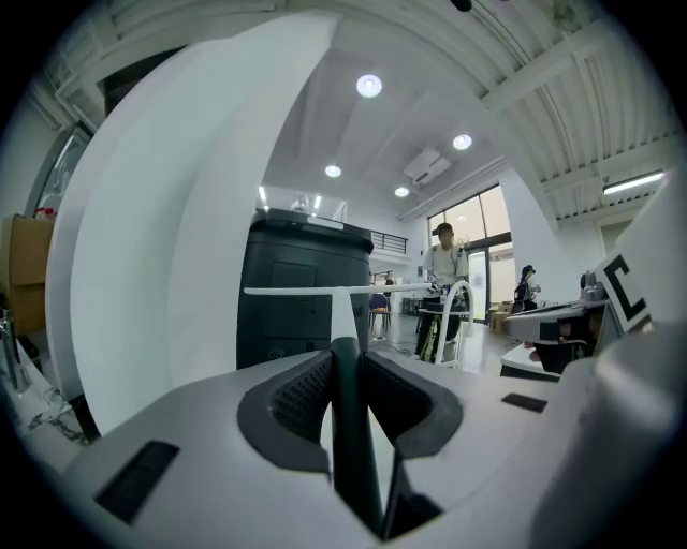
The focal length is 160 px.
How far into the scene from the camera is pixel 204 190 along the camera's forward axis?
0.464 feet

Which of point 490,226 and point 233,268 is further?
point 490,226

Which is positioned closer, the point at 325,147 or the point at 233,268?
the point at 233,268

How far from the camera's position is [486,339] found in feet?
8.010

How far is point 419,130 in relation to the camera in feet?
10.871

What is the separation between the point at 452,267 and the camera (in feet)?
5.412

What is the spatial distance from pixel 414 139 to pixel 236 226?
17.934 ft

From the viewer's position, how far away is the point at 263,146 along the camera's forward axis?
29.1 centimetres

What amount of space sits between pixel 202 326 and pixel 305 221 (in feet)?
1.326

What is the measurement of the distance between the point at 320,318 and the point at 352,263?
0.243 m

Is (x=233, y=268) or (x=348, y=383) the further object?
(x=233, y=268)

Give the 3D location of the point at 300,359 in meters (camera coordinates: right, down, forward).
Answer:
(-0.028, 0.053, 0.090)

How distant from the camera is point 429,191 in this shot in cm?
531.3

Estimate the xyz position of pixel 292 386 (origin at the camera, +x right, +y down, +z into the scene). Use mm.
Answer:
(-25, 55, 67)

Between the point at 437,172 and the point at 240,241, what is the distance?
619.2 cm

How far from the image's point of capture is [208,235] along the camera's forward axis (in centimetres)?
17.6

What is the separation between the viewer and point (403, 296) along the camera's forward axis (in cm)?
605.1
